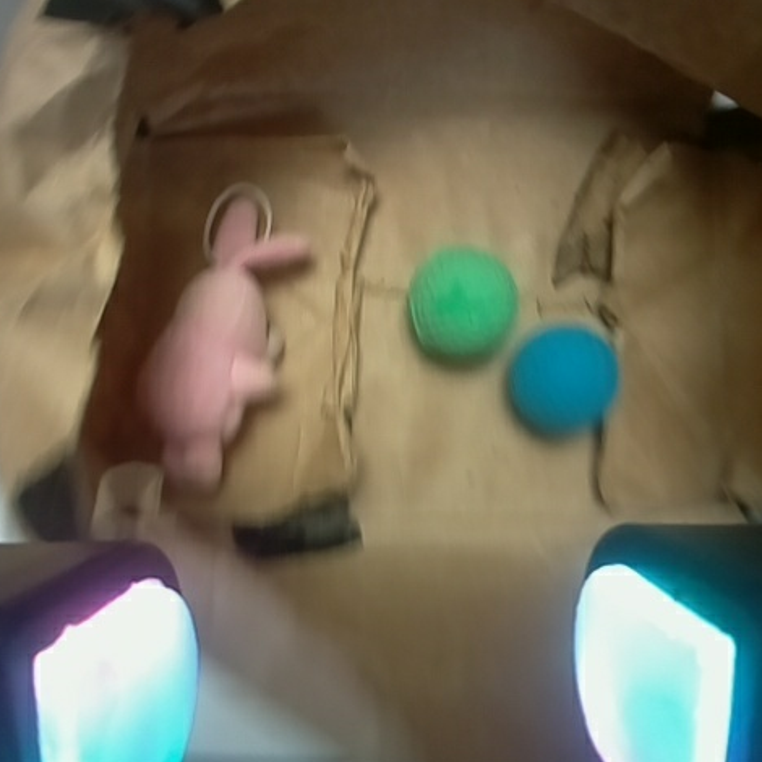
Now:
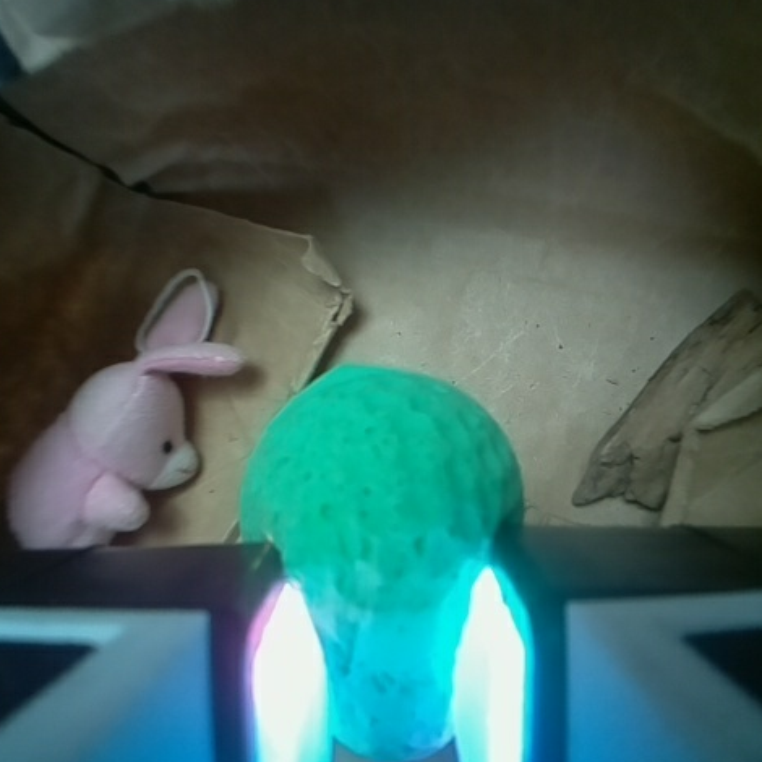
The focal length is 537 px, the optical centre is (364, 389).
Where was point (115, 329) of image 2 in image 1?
[156, 260]
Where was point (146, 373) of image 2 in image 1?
[244, 270]
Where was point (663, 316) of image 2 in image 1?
[572, 155]
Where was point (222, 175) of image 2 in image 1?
[226, 109]
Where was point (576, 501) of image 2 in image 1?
[554, 279]
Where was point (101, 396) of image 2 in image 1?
[216, 292]
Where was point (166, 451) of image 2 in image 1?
[267, 329]
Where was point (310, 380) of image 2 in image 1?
[358, 254]
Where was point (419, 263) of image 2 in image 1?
[406, 151]
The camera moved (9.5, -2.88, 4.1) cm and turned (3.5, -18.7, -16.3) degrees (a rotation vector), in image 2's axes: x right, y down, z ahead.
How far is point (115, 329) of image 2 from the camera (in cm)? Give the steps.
Match in image 1: (156, 260)
Lens distortion: small
Without the rotation = (156, 260) rotated by (-3.5, 18.7, 16.3) degrees = (376, 275)
Shift in x = 376 − 115 = 261 px
Pixels from centre = 376 − 364 = 12 px
Depth = (focal length × move right − pixels from centre × move ahead) / shift = (537 × 9.5 − 12 × 4.1) / 261 = (5101.5 − 49.2) / 261 = 5052.3 / 261 = 19.4 cm
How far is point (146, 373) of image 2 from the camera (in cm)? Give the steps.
Match in image 1: (244, 270)
Lens distortion: small
Without the rotation = (244, 270) rotated by (-3.5, 18.7, 16.3) degrees = (452, 301)
Shift in x = 452 − 146 = 306 px
Pixels from centre = 452 − 364 = 88 px
Depth = (focal length × move right − pixels from centre × move ahead) / shift = (537 × 9.5 − 88 × 4.1) / 306 = (5101.5 − 360.8) / 306 = 4740.7 / 306 = 15.5 cm
